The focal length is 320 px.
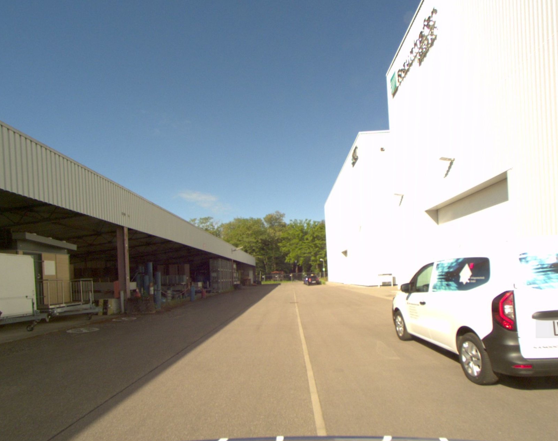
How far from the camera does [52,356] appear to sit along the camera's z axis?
6634 millimetres

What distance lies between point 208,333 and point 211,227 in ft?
231

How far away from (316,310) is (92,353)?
1001cm

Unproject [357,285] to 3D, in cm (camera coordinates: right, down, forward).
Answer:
(860, 719, 3401)

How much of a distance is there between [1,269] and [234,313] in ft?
27.1

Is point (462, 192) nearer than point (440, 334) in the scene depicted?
No

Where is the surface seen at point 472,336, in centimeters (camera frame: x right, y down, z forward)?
(236, 141, 367)

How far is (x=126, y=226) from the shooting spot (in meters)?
14.4

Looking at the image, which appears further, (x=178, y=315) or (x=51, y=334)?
(x=178, y=315)

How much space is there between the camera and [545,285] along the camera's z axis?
3264mm

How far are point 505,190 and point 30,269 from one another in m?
16.2

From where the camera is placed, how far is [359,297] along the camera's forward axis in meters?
20.1

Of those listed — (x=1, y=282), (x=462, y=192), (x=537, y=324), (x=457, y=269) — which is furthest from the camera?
(x=462, y=192)

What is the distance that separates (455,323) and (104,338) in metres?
8.87

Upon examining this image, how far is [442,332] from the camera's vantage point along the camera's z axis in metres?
4.45

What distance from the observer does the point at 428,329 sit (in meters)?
4.93

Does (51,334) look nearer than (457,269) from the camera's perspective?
No

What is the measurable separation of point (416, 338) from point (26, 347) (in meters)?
9.05

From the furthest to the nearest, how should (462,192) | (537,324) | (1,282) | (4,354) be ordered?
(462,192)
(1,282)
(4,354)
(537,324)

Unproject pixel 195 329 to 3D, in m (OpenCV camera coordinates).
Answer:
(-2.70, 3.52, 9.84)

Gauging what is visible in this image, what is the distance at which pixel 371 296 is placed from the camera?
20.0 metres

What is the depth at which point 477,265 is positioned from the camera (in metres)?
3.97

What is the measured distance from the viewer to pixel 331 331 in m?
8.92
